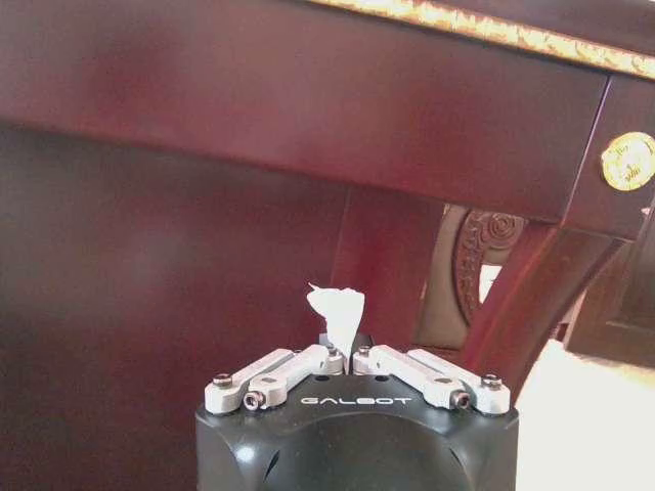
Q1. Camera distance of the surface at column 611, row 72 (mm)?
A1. 291 millimetres, roughly.

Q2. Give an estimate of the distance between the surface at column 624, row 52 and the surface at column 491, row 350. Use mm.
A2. Approximately 267 millimetres.

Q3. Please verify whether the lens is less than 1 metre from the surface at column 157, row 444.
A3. yes

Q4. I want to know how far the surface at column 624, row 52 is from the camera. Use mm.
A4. Depth: 284 millimetres.

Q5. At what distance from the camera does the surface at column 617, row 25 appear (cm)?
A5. Depth: 27.8 centimetres.

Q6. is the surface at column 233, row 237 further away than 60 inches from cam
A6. no

